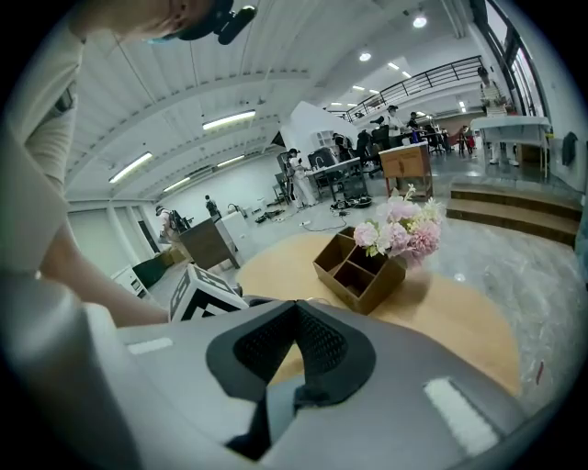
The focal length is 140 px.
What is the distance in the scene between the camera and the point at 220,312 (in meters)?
0.121

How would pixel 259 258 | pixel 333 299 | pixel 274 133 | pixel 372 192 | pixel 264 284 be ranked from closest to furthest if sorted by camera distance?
pixel 333 299 < pixel 264 284 < pixel 259 258 < pixel 372 192 < pixel 274 133

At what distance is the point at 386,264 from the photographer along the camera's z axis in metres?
0.235

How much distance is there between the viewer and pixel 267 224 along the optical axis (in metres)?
3.273

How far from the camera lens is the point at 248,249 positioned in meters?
2.256

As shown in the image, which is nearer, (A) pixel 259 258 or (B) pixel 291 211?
(A) pixel 259 258

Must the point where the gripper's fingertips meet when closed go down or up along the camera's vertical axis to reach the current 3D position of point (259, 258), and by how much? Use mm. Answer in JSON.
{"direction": "down", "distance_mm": 82}

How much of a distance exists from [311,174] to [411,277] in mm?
3239

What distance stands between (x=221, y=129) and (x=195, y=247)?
10.772ft

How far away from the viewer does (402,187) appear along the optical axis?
1725 mm

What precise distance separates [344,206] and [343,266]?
2110 millimetres

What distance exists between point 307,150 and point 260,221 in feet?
8.664

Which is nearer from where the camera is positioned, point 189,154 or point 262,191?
point 189,154

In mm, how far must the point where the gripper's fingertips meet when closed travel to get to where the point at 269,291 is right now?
373

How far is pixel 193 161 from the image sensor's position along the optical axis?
11.983 feet

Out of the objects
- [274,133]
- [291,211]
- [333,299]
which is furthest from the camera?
[274,133]

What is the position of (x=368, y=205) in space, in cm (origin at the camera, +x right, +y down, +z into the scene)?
(113.0, -43.2, 199.3)

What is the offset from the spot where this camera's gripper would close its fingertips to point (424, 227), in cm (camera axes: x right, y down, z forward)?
(21.3, -6.2, 6.8)

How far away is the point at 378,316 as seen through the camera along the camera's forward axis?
0.786 feet

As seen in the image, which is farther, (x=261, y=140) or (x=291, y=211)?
(x=261, y=140)

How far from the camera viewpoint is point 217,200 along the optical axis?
14.587ft

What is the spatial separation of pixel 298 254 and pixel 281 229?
194.0cm

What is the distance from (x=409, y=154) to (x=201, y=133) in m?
4.175

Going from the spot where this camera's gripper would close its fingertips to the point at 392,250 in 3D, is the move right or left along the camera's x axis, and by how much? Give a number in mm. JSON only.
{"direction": "right", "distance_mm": 161}

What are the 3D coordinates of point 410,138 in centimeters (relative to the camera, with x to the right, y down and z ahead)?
(230.8, -192.3, 199.9)

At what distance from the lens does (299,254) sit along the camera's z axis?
1.958 feet

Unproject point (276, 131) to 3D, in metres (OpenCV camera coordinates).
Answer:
(-0.686, -3.456, 4.091)
